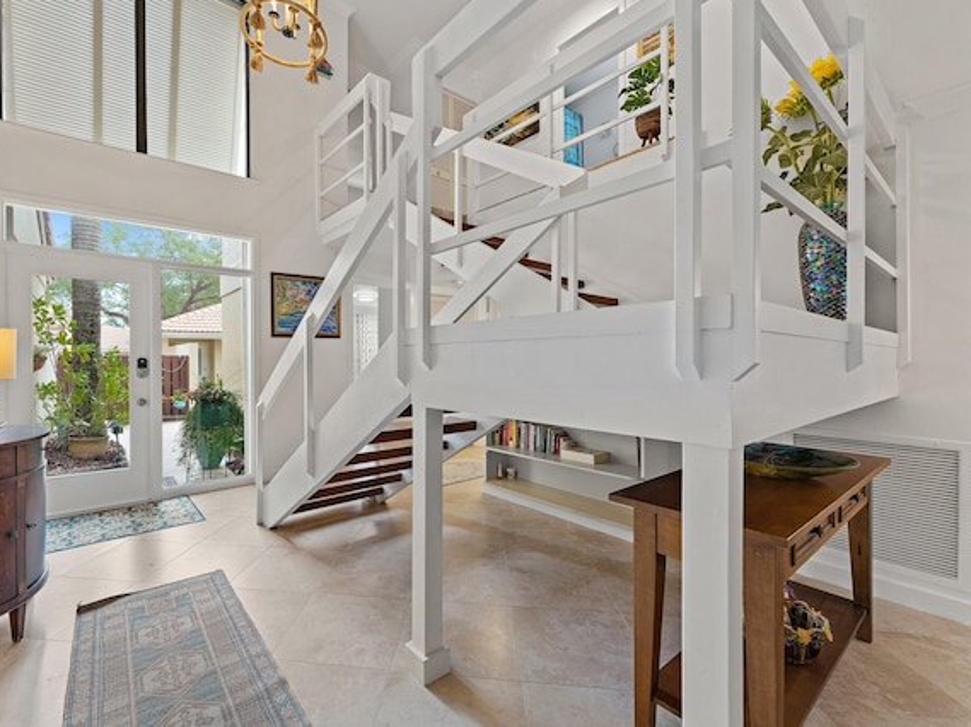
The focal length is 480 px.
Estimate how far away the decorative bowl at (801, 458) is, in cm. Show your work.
Opposite edges: (743, 454), (858, 464)
Actual size: about 39.5 cm
Apparent size = sqrt((858 - 743)^2 + (464 - 454)^2) = 115 px
Distance from the camera = focal length * actual size / apparent size = 480 * 39.5 / 115 = 164.9 cm
